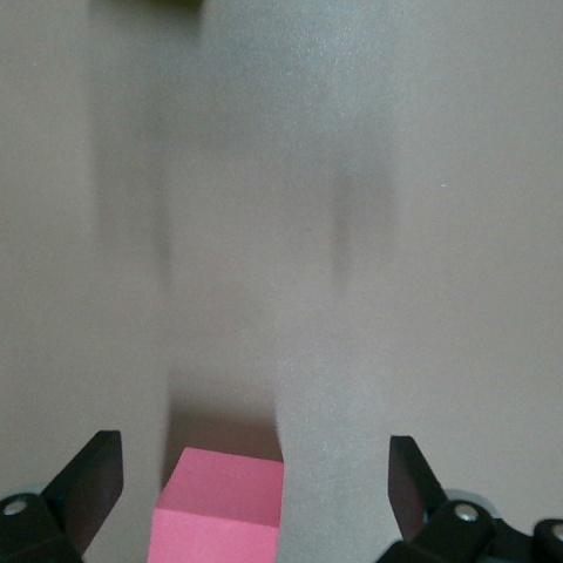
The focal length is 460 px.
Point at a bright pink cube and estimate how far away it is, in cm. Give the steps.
Pixel: (217, 513)
Opposite edges: (158, 504), (279, 517)
Apparent size = sqrt((279 - 158)^2 + (517 - 504)^2) = 122 px
Actual size ≈ 5.8 cm
Distance = focal length * actual size / apparent size = 460 * 5.8 / 122 = 21.9 cm
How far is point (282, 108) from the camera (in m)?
0.24
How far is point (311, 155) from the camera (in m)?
0.24
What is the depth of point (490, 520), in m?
0.10
